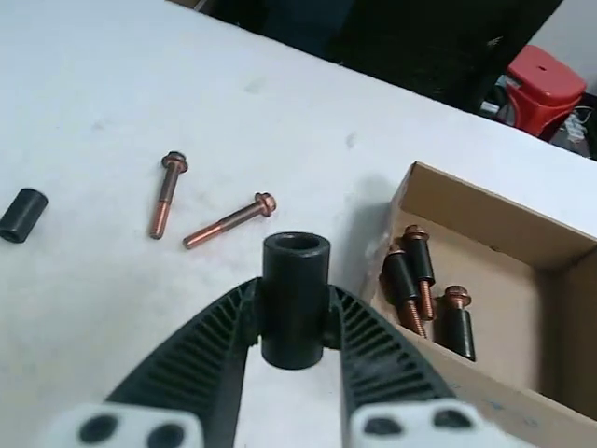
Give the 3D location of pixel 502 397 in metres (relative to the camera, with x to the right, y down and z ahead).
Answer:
(0.112, 0.099, 0.242)

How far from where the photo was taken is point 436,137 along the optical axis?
16.99 inches

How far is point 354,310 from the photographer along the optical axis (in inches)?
4.73

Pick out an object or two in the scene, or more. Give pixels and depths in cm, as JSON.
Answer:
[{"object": "held sleeve", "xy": [296, 281], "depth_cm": 12.2}]

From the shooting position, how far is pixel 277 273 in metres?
0.123

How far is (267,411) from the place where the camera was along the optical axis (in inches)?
9.45

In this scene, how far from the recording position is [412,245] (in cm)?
31.7

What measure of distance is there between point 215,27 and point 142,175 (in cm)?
22.9

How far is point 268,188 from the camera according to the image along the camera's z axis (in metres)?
0.341

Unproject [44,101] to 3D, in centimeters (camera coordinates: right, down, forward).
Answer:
(-21.6, -10.1, 34.6)

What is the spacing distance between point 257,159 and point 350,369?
0.284 m

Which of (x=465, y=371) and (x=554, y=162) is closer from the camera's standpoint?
(x=465, y=371)

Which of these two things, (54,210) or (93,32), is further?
(93,32)

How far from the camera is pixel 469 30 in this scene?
0.602 meters

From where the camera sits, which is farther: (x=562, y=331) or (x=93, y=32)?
(x=93, y=32)

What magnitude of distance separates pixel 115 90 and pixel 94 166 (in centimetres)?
9.3

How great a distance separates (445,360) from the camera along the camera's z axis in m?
0.236

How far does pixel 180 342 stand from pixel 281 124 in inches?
12.37
